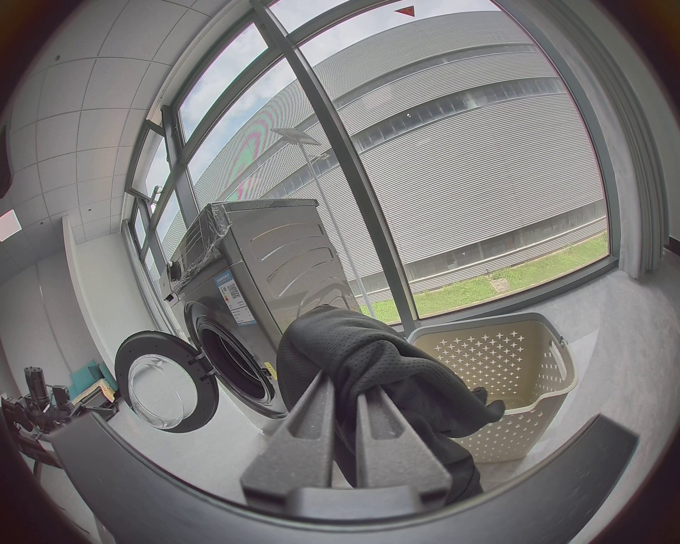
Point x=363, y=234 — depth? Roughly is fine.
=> Around 92 centimeters.
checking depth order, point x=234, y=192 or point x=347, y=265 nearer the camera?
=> Should be point x=347, y=265.
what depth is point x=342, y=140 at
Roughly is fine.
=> 72 centimeters from the camera.
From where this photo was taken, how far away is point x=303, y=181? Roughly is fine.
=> 97 centimeters.
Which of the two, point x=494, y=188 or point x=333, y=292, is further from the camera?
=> That would be point x=494, y=188.
